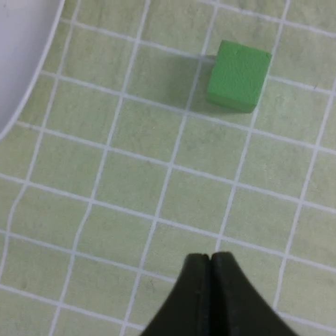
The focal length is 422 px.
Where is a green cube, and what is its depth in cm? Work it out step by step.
Position in the image: (238, 75)
Edge pixels: (211, 68), (263, 84)
Apparent size = √((263 - 211)² + (84 - 68)²) = 54 px
Real size ≈ 3.5 cm
Distance from the camera = focal length · real size / apparent size = 422 · 3.5 / 54 = 27.4 cm
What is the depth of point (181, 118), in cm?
31.1
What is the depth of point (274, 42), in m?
0.310
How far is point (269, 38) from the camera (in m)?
0.311
